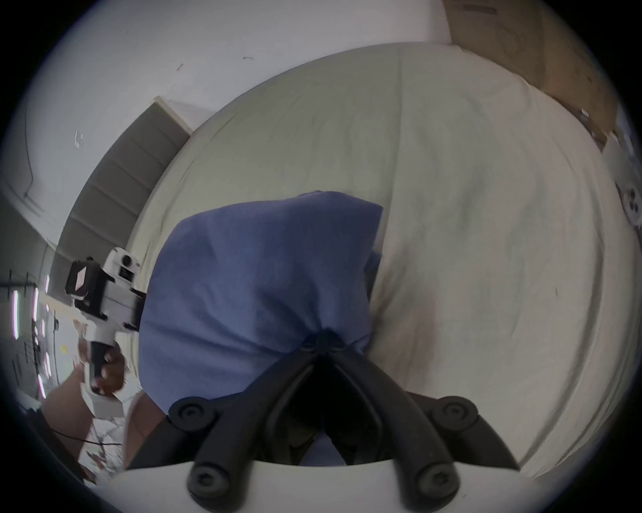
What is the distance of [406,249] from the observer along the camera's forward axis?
112 millimetres

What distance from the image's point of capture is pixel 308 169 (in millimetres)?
174

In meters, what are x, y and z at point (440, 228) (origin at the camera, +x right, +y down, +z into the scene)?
(0.077, -0.019, 0.107)

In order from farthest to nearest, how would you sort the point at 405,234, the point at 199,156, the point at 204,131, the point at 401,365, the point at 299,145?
the point at 204,131 → the point at 199,156 → the point at 299,145 → the point at 405,234 → the point at 401,365

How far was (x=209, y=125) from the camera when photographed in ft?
1.965

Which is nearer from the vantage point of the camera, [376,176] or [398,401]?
[398,401]

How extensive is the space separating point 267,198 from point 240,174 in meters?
0.091

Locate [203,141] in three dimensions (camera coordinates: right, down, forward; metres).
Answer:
(-0.388, -0.380, 0.472)

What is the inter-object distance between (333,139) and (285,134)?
91 millimetres

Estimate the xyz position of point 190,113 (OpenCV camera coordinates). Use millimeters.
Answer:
(-795, -875, 754)

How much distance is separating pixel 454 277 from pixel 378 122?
6.93 inches

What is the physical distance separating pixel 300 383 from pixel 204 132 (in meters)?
0.882

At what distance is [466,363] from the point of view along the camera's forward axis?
0.076 metres

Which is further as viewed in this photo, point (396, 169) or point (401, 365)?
point (396, 169)

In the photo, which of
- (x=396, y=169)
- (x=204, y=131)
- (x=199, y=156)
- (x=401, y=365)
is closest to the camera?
(x=401, y=365)

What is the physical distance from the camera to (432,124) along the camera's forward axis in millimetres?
141

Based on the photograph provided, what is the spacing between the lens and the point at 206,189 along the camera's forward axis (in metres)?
0.263

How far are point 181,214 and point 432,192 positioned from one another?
0.370 m

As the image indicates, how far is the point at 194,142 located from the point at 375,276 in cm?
85.8

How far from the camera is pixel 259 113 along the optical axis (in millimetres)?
338

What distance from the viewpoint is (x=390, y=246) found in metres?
0.117

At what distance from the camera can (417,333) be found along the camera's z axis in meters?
0.095

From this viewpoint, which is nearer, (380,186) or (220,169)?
(380,186)
